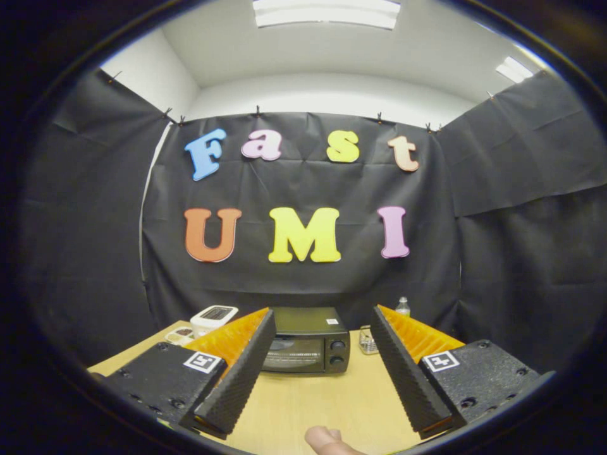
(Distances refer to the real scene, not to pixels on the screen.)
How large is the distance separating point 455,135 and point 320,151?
0.972 meters

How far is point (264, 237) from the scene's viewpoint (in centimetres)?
104.5

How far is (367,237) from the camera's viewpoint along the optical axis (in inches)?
41.12

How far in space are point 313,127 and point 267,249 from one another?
3.085 ft

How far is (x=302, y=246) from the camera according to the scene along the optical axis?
3.404ft

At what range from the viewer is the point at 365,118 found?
1.259 meters

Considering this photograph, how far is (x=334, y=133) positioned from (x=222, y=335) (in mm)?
1401

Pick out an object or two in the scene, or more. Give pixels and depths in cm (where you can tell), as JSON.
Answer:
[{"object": "black toaster oven", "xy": [307, 340], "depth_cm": 44.1}, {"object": "small plate", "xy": [181, 335], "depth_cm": 63.2}, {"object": "wire basket", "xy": [367, 341]}, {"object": "wooden table", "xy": [320, 398]}, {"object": "clear bottle", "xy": [402, 307]}]

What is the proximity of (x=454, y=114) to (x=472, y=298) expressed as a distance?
1886 mm

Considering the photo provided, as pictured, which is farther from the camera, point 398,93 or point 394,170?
point 398,93

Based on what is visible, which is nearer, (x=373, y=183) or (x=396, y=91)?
(x=373, y=183)

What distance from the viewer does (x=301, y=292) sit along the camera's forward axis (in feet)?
3.127

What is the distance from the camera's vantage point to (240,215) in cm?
107.0

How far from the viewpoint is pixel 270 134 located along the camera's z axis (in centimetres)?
121.1

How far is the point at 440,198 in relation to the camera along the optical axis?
106.5cm

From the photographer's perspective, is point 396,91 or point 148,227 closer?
point 148,227

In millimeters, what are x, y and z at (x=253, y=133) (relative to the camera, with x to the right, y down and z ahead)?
(-345, -708, 1211)

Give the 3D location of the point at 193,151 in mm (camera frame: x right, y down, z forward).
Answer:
(-749, -588, 1166)
